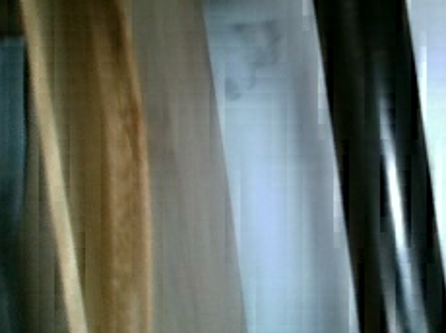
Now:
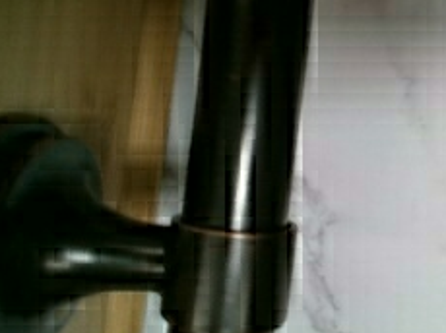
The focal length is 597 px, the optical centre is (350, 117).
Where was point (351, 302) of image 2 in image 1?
out of view
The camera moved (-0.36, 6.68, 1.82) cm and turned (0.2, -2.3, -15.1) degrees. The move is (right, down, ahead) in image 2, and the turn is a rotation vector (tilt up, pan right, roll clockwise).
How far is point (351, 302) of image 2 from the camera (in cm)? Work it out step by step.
Same point in image 1: out of view, so can't triangulate
Estimated depth ≈ 20.4 cm
